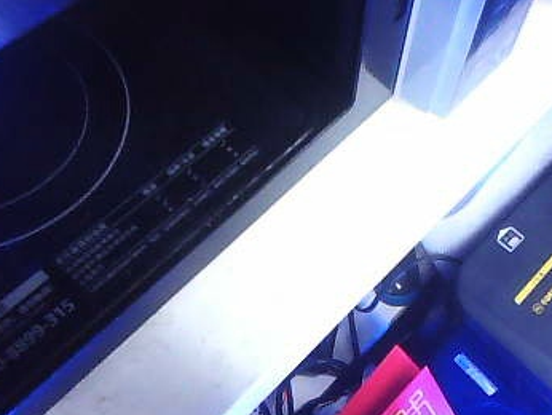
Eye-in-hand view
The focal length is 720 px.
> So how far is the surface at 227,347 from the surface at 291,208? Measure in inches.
3
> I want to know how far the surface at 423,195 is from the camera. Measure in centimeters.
44
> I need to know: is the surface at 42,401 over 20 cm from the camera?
yes
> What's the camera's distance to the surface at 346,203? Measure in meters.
0.43
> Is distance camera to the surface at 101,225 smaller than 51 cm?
yes
